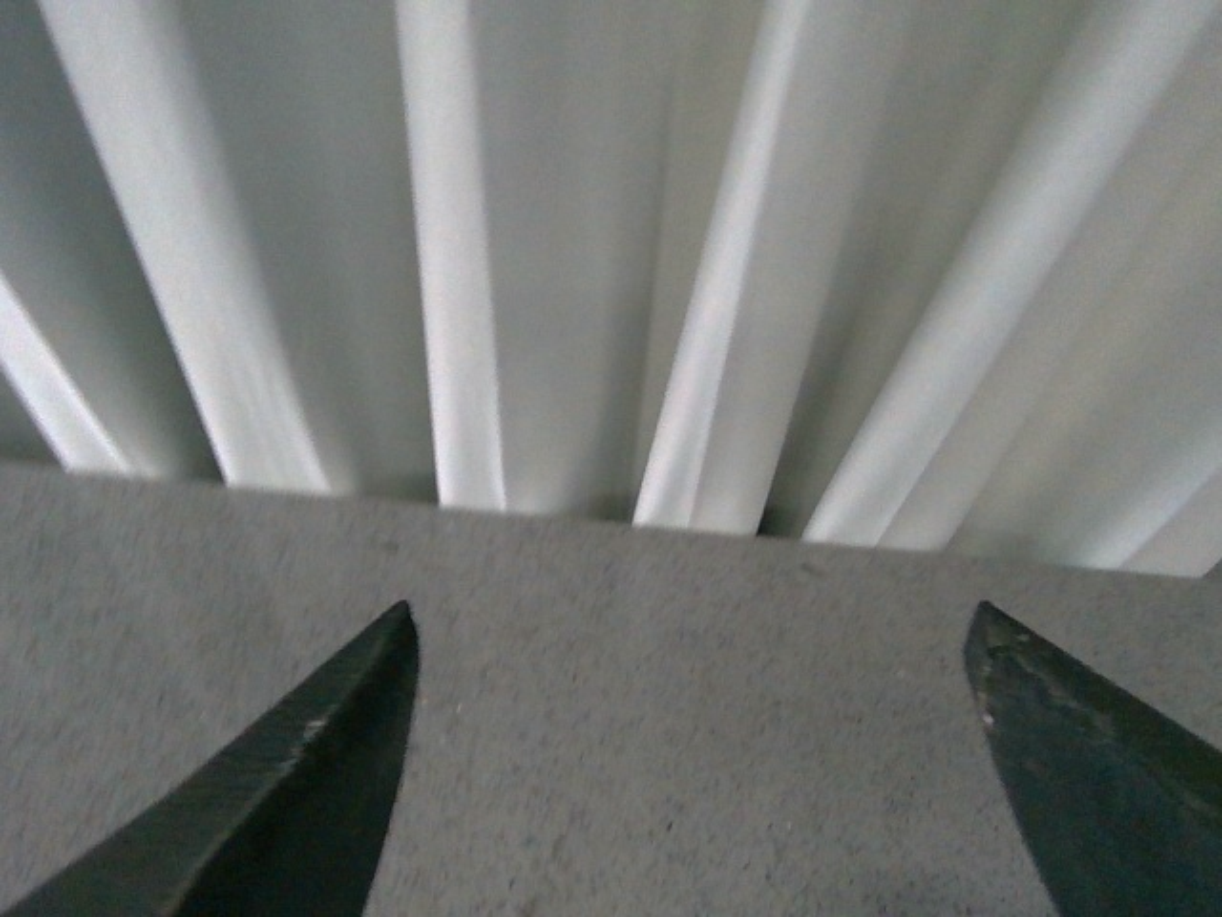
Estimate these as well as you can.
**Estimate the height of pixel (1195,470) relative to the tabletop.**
10.4 centimetres

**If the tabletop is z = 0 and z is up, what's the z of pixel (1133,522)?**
5.1 centimetres

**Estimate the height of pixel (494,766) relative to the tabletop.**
0.0 centimetres

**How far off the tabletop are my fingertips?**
29.8 centimetres

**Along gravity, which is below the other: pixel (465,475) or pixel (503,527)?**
pixel (503,527)

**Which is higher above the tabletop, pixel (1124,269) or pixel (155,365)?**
pixel (1124,269)

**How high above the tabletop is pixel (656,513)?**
2.0 centimetres

